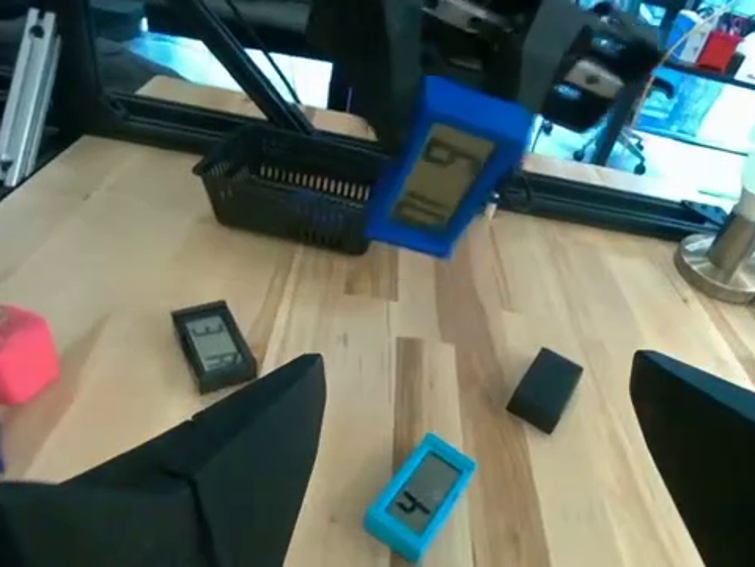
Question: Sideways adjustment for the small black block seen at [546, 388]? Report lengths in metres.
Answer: right: 0.062

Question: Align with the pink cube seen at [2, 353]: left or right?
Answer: left

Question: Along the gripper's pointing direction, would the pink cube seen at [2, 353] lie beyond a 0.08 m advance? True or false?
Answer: True.

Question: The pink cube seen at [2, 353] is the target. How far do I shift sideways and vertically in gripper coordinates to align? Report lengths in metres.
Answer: left: 0.232, then down: 0.067

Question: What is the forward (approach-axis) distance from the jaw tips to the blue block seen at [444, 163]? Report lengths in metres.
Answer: 0.057

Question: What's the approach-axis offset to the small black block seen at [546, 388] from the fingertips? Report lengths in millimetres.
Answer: 211

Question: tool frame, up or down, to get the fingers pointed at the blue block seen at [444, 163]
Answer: up

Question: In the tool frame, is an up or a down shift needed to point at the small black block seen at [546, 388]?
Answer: down

